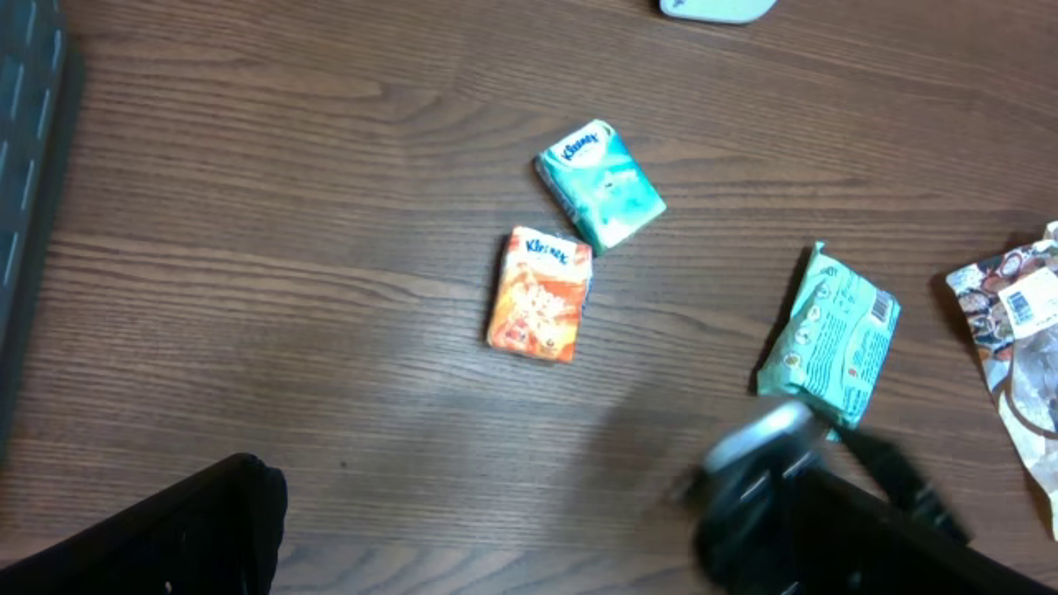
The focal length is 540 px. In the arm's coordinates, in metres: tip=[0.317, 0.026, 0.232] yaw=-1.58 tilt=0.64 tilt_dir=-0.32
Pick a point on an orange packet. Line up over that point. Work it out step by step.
Orange packet: pixel (546, 275)
Going straight down, the gripper lands at: (441, 411)
Offset right in the image: about 0.056 m
Offset up in the image: about 0.082 m
Image right, in the arm's axes = (cos(yaw), sin(yaw)) = (cos(-1.58), sin(-1.58)) = (-0.009, -1.000)
Image up, in the arm's axes = (-sin(yaw), cos(yaw)) = (1.000, -0.009)
Move = offset right * image right + offset up * image up = 0.056 * (-0.009, -1.000) + 0.082 * (1.000, -0.009) = (0.081, -0.057) m
Target = tip + move = (0.317, 0.026) + (0.081, -0.057) = (0.398, -0.031) m
Length of the move = sqrt(0.081^2 + (-0.057)^2) = 0.099 m
Lined up already (within 0.02 m)? 0.099 >= 0.02, so no
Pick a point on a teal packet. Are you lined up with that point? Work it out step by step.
Teal packet: pixel (824, 362)
Going straight down, the gripper lands at: (441, 411)
Offset right in the image: about 0.245 m
Offset up in the image: about 0.033 m
Image right, in the arm's axes = (cos(yaw), sin(yaw)) = (cos(-1.58), sin(-1.58)) = (-0.009, -1.000)
Image up, in the arm's axes = (-sin(yaw), cos(yaw)) = (1.000, -0.009)
Move = offset right * image right + offset up * image up = 0.245 * (-0.009, -1.000) + 0.033 * (1.000, -0.009) = (0.031, -0.245) m
Target = tip + move = (0.317, 0.026) + (0.031, -0.245) = (0.348, -0.219) m
Length of the move = sqrt(0.031^2 + (-0.245)^2) = 0.247 m
Lined up (within 0.02 m)? 0.247 >= 0.02, so no
